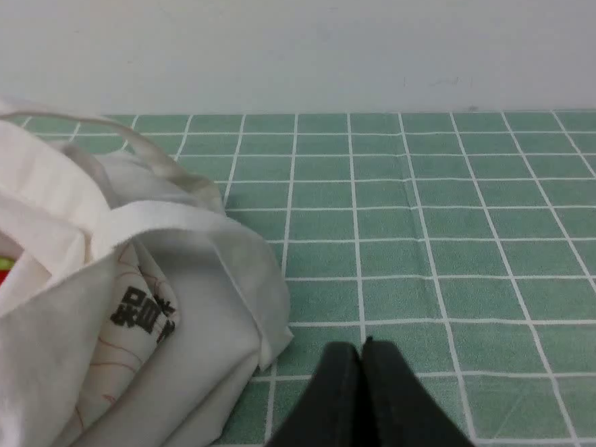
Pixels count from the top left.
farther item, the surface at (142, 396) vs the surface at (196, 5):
The surface at (196, 5).
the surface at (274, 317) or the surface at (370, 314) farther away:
The surface at (370, 314).
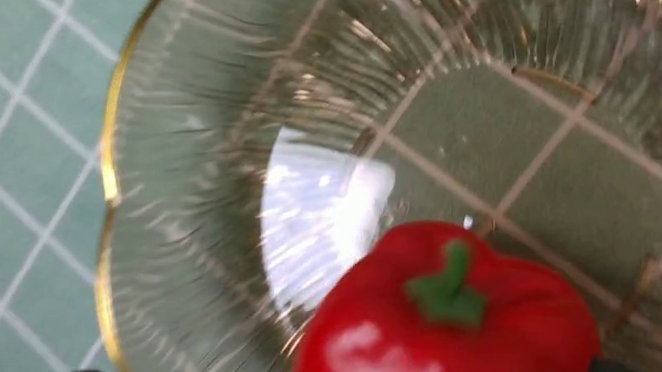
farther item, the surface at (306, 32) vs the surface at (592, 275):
The surface at (306, 32).
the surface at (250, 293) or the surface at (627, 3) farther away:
The surface at (250, 293).
